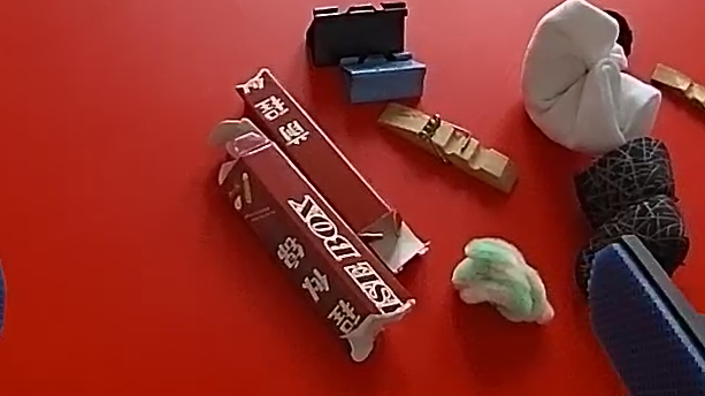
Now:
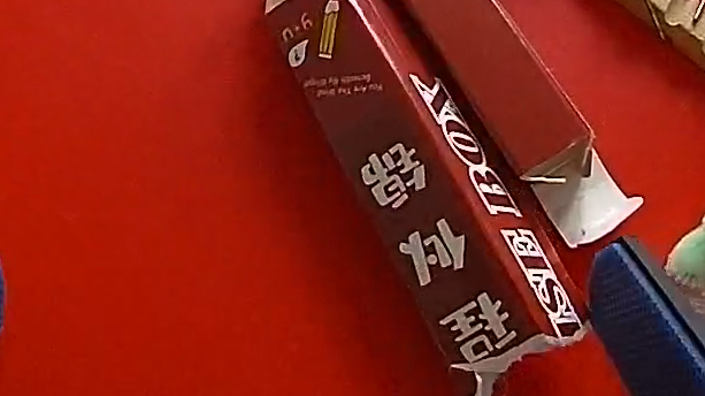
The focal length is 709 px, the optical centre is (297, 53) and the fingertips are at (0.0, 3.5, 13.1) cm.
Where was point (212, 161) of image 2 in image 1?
[194, 258]
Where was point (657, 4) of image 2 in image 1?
[439, 143]
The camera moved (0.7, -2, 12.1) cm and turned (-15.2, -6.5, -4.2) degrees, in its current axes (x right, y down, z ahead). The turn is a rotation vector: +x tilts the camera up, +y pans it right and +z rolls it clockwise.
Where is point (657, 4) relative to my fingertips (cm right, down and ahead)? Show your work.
Match in image 1: (439, 143)
Lens distortion: too large to triangulate
Estimated depth ≈ 13.9 cm
Right of the camera ≈ 7.8 cm
Down from the camera ≈ -1.1 cm
From the fingertips = (right, down, depth) − fingertips = (7.8, -1.1, 13.9) − (0.0, 3.5, 13.1) = (7.8, -4.6, 0.8) cm
Would closing now pinch that exact spot? no
